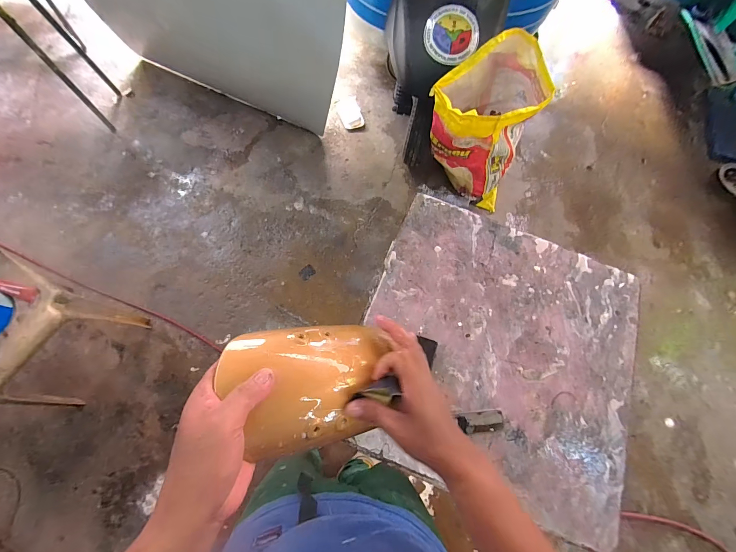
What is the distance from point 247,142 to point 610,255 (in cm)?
191.2

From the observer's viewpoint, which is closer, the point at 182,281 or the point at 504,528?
the point at 504,528

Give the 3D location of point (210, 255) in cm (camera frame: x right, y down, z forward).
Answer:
(-71.4, -9.4, 143.3)

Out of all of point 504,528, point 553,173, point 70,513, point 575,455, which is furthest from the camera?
point 553,173

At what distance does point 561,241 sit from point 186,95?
2.086m

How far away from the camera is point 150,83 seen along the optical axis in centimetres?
172.0

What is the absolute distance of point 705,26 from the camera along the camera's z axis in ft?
5.478

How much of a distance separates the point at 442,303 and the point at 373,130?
1.317 metres

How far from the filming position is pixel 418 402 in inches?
12.94

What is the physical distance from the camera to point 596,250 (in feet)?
5.188

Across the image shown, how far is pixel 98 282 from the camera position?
134.6 cm

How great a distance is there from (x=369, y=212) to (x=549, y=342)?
1054mm

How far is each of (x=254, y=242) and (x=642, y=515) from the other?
195.0 cm

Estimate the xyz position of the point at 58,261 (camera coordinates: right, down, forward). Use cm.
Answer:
(-135.4, -6.3, 138.6)

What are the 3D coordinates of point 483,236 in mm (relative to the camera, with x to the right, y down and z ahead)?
(282, -96, 775)

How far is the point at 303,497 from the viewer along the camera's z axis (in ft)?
1.554

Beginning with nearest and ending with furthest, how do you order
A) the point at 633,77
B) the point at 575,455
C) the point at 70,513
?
the point at 575,455 < the point at 70,513 < the point at 633,77

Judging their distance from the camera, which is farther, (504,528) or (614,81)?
(614,81)

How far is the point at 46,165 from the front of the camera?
1.504 m

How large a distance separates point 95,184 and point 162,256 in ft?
1.650

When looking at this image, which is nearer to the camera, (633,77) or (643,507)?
(643,507)

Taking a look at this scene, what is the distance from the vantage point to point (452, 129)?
109.7 cm

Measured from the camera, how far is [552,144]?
5.695 feet
